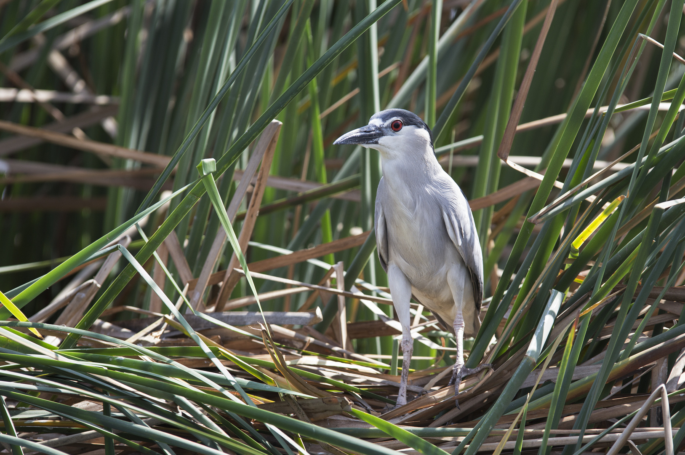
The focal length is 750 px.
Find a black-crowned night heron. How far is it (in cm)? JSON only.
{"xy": [423, 232], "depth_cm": 125.7}
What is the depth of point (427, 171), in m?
1.270
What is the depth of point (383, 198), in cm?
126.9
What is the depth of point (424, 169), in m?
1.266
